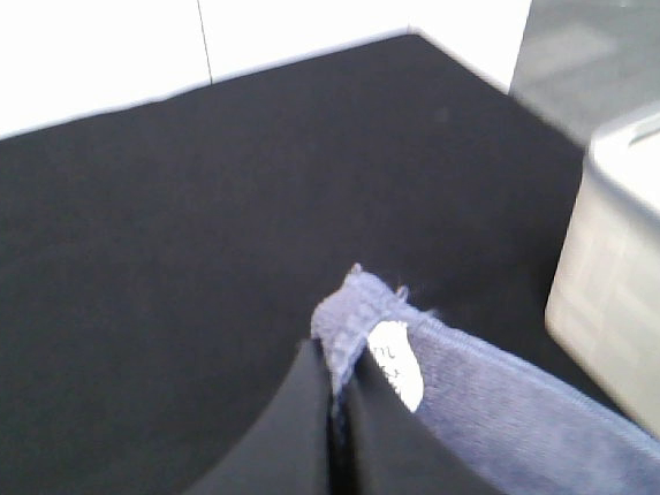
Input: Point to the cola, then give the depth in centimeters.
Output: The camera can't see the cola from here.
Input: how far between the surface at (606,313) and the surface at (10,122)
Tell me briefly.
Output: Approximately 79.0 cm.
